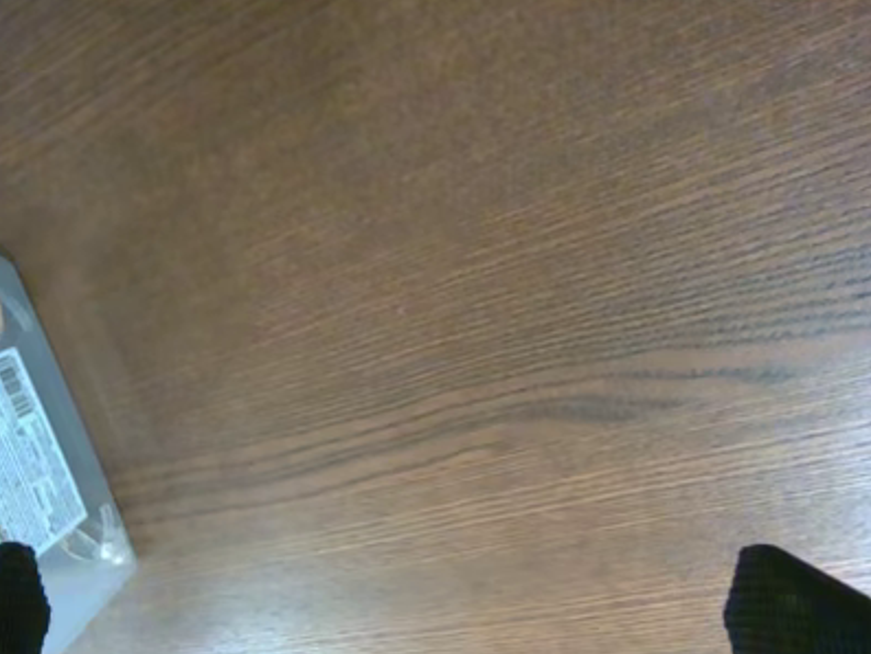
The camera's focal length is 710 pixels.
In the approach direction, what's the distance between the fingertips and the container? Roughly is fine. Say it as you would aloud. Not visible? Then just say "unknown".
twenty centimetres

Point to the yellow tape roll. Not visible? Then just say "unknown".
unknown

